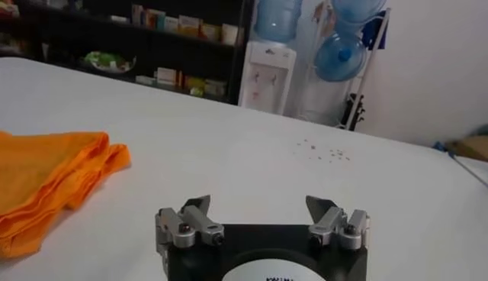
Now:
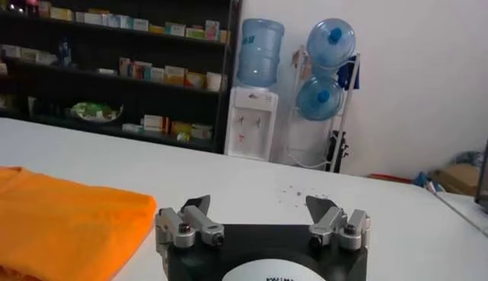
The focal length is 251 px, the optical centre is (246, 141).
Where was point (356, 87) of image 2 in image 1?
[381, 47]
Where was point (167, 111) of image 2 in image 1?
[180, 64]
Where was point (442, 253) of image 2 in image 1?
[455, 212]
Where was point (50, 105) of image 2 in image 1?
[64, 53]
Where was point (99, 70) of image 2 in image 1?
[111, 17]
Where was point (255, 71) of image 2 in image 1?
[274, 24]
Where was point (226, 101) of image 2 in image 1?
[242, 56]
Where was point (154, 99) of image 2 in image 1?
[167, 51]
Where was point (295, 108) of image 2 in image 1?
[313, 66]
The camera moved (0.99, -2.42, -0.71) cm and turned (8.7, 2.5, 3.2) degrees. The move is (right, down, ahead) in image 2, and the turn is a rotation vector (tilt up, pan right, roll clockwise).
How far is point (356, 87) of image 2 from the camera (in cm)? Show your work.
Match in image 1: (381, 47)
Lens distortion: small
With the camera's turn undone = (381, 47) rotated by (-8.7, -2.5, -3.2) degrees = (358, 83)
Disparity in y = 83 − 87 = -4 px, too small to triangulate
Depth ≈ 151.9 cm
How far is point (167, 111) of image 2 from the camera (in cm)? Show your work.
Match in image 1: (180, 64)
Lens distortion: small
With the camera's turn undone = (180, 64) rotated by (-8.7, -2.5, -3.2) degrees = (167, 107)
Disparity in y = 107 − 111 = -4 px, too small to triangulate
Depth ≈ 196.5 cm
